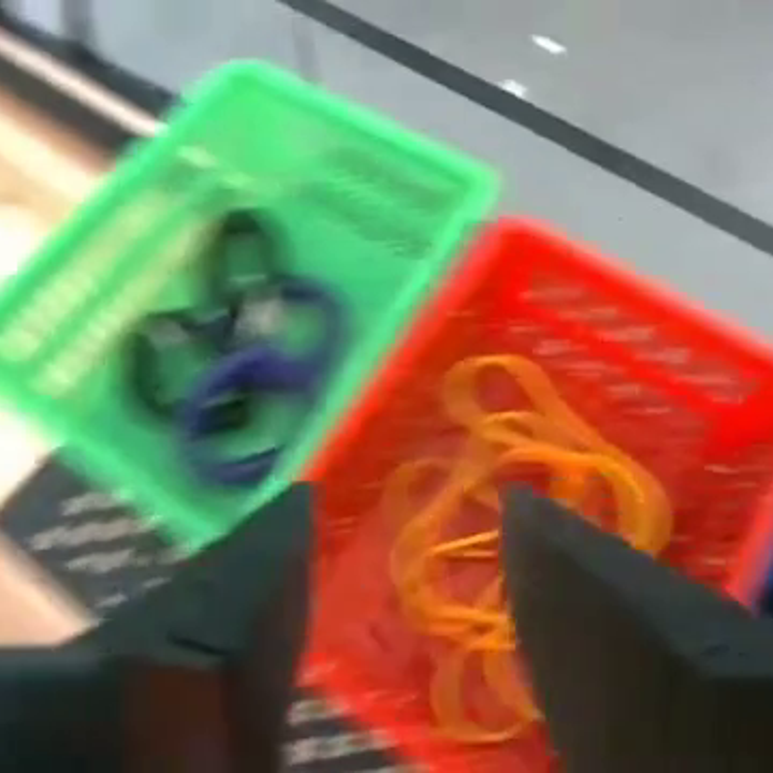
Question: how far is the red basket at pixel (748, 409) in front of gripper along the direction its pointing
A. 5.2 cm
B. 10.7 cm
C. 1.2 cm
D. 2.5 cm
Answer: B

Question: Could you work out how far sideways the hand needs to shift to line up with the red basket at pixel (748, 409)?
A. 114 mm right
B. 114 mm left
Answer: A

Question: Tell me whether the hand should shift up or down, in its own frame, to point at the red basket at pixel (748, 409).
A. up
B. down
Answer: B

